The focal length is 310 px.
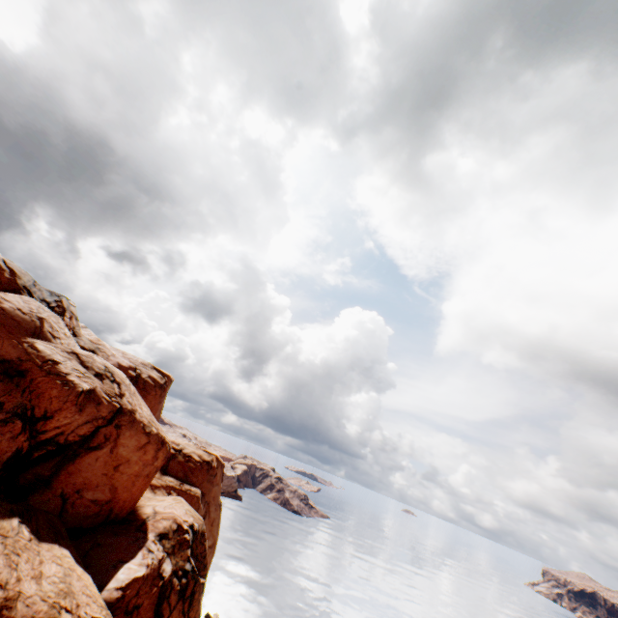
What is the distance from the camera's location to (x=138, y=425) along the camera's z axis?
29734mm

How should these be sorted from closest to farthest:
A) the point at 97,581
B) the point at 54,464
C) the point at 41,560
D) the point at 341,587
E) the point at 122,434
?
the point at 41,560 → the point at 97,581 → the point at 54,464 → the point at 122,434 → the point at 341,587

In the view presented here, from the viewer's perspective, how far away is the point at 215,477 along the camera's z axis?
169ft

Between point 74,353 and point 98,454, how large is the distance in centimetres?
906

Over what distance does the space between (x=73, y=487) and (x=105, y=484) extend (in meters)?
2.40

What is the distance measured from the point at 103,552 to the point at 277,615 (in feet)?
142

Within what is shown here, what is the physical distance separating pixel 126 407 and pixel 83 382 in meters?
5.09

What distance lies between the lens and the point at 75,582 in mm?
18047

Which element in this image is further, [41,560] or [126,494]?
[126,494]

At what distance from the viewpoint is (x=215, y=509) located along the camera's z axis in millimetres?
51188

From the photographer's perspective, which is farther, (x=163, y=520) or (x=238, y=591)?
(x=238, y=591)

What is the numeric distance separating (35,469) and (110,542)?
8.39 meters

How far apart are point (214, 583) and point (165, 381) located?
40.5m

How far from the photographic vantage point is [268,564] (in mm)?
69875

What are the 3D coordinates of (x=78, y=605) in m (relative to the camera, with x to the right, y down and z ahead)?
(-12.80, 16.50, 17.17)

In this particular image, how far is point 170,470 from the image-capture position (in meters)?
45.4

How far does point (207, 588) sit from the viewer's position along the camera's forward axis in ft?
169

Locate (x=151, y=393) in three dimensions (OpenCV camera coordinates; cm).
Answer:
(-1916, 1025, 3750)

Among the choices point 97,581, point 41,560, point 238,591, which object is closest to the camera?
point 41,560

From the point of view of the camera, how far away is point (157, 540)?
27.2m

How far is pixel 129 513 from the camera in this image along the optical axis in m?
29.9

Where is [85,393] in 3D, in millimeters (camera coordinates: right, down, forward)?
(-18244, 6896, 25219)

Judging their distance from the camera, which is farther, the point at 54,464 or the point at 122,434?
the point at 122,434
